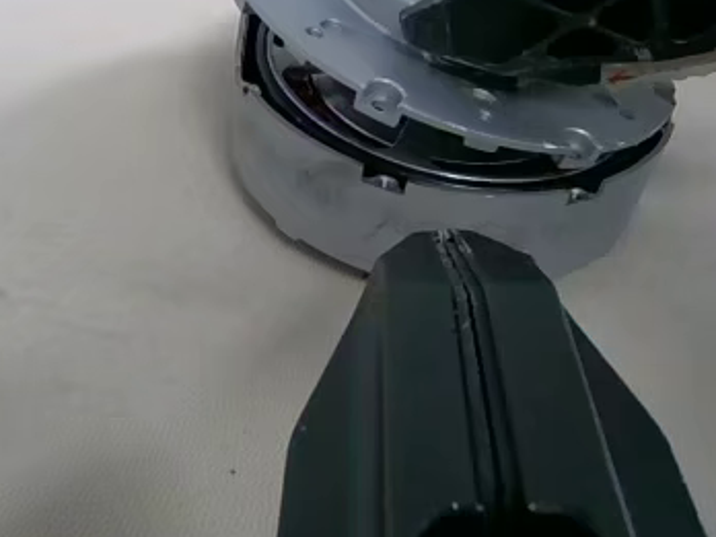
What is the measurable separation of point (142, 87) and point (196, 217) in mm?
44

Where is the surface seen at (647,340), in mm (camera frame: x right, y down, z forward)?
(57, 14, 160)

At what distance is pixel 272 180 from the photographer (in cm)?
15.2

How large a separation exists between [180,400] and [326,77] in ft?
0.199

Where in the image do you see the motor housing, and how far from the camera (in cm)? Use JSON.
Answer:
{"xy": [398, 208], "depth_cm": 14.1}

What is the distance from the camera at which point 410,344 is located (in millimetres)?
69

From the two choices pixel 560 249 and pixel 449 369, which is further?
pixel 560 249

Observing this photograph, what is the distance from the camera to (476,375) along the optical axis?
6.6 centimetres

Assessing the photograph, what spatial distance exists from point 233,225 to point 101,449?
0.176 feet

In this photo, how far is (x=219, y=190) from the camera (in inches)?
6.76

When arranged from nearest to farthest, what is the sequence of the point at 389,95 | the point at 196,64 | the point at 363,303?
1. the point at 363,303
2. the point at 389,95
3. the point at 196,64

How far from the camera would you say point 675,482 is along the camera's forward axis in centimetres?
6.3

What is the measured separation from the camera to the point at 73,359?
140 mm

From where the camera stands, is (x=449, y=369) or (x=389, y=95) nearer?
(x=449, y=369)

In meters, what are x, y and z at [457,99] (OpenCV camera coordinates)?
(0.016, -0.028, 0.133)

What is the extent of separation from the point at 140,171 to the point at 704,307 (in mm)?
122

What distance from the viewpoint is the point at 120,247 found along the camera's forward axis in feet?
0.519

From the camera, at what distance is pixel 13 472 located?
0.412ft
